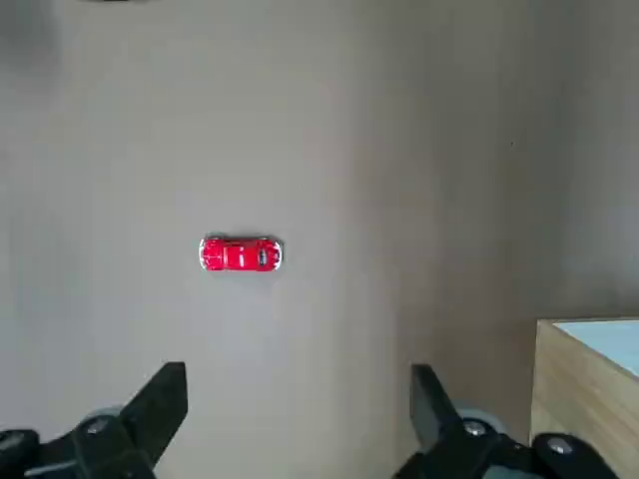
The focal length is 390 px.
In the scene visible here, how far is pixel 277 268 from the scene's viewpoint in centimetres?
56.5

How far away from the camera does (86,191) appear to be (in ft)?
1.786

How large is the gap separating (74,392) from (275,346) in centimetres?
32.3

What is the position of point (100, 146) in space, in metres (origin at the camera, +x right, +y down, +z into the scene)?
(-0.307, -0.138, 0.534)

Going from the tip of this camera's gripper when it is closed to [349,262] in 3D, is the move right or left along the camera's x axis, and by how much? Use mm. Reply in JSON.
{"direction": "right", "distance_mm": 50}

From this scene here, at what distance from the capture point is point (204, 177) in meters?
0.543

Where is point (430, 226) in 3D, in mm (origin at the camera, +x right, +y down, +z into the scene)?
(157, -27, 557)

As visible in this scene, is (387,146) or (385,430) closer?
(387,146)

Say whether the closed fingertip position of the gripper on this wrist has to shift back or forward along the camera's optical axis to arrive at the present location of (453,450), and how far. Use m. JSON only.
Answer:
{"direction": "back", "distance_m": 0.068}

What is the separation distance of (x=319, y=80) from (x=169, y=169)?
241 millimetres

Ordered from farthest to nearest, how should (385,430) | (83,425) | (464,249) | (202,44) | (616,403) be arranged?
(385,430) > (464,249) > (202,44) > (616,403) > (83,425)

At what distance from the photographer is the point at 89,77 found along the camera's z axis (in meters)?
0.519

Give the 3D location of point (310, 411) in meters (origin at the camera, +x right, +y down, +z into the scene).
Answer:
(-0.018, 0.261, 0.605)

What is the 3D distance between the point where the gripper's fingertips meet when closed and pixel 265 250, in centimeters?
39.6

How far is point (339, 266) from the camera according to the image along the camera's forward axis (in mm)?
566

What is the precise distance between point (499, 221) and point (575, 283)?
15.4 centimetres

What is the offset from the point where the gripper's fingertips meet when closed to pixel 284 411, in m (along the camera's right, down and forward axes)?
(-0.050, 0.211, 0.449)

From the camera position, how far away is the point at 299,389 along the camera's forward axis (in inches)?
23.58

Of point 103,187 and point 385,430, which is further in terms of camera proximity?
point 385,430

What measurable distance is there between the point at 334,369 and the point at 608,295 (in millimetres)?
426

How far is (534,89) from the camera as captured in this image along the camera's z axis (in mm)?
525

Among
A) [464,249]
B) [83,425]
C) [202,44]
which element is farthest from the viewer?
[464,249]

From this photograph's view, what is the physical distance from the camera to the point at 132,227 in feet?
1.818

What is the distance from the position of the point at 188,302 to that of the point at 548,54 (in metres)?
0.613

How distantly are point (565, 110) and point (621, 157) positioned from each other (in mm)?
107

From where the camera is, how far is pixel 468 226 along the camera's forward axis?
1.828 ft
